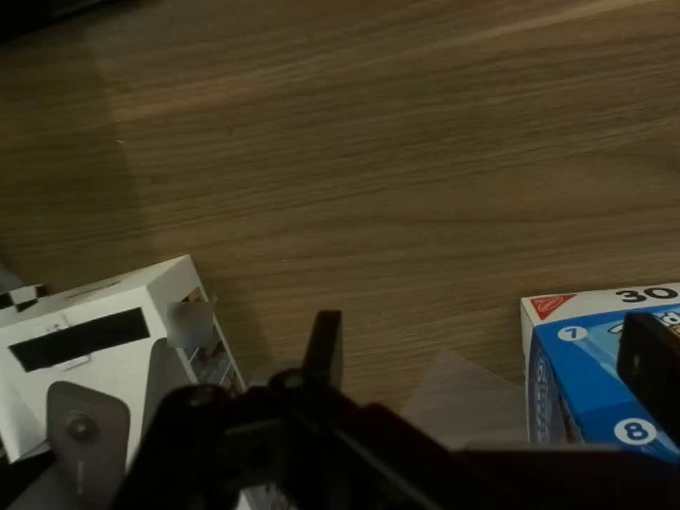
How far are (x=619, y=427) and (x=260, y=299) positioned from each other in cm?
23.9

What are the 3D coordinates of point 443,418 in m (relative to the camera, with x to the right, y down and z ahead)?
(0.076, 0.119, 0.372)

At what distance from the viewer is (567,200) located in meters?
0.312

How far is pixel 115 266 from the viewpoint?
1.239 ft

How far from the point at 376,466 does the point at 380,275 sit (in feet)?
0.874

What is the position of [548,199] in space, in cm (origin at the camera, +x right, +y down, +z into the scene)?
(13.0, -3.5, 31.4)

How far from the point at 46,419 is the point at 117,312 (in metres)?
0.096

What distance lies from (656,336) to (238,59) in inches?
10.82

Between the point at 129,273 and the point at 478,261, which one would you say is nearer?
the point at 478,261

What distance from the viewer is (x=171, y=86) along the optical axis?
1.089 ft

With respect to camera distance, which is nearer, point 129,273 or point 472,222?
point 472,222

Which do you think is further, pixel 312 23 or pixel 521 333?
pixel 521 333

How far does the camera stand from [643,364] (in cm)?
13.9

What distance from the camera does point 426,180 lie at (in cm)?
32.3

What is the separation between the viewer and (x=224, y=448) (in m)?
0.105

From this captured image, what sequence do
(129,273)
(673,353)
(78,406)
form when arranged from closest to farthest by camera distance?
1. (673,353)
2. (78,406)
3. (129,273)

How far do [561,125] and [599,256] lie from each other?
0.088m

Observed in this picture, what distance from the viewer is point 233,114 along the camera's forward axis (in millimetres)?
331

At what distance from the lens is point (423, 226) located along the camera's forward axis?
332mm

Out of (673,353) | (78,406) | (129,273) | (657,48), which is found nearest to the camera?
(673,353)

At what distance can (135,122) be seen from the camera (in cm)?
34.3

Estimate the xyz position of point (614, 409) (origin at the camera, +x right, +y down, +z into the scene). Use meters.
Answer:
(0.115, 0.065, 0.209)

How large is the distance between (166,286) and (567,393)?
0.235m
